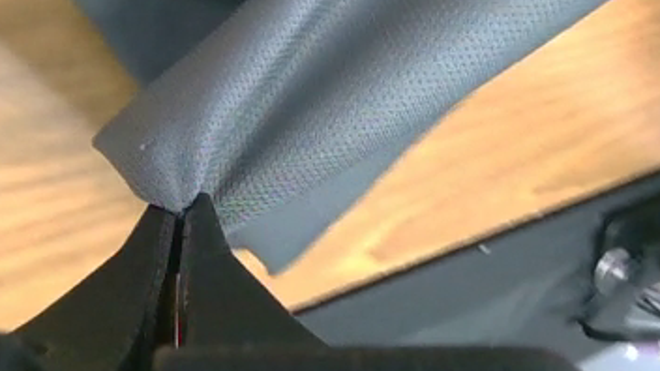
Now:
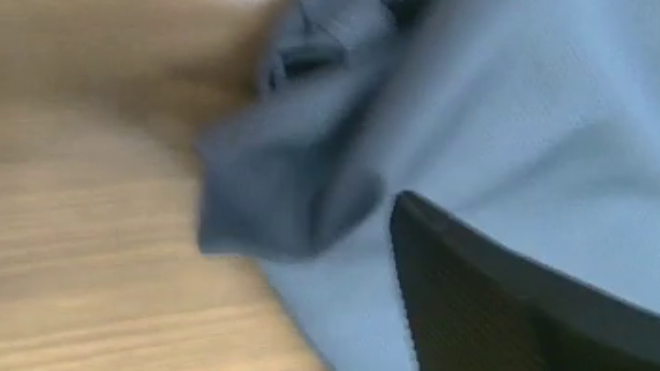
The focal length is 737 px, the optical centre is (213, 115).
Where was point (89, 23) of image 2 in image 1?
out of view
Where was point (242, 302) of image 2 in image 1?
out of view
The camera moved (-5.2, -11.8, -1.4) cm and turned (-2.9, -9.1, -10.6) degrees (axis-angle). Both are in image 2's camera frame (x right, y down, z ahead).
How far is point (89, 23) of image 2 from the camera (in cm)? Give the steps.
In image 1: out of view, so can't triangulate
Depth by eye ≈ 16.1 cm
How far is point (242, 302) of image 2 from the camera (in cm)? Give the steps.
In image 1: out of view, so can't triangulate
Depth by eye ≈ 21.5 cm
